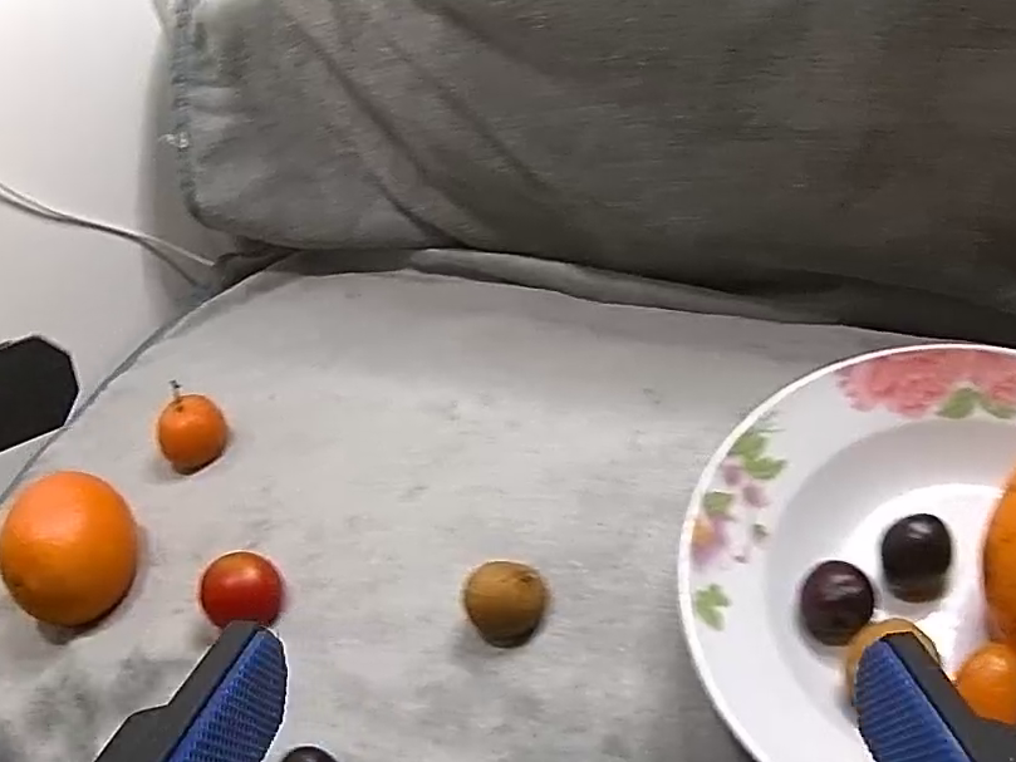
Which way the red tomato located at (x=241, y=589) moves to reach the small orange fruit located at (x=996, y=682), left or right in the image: right.
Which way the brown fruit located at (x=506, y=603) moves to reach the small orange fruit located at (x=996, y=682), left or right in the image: right.
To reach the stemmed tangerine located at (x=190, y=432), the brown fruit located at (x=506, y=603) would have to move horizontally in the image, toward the left.
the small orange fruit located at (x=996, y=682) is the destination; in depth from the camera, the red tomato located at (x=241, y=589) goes closer
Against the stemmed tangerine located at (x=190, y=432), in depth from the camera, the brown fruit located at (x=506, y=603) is closer.
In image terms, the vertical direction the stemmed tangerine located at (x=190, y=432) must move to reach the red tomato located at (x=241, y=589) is down.
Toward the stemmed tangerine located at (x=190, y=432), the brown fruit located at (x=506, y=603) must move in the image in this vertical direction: up.
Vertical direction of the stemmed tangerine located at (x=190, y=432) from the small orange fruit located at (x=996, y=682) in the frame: up
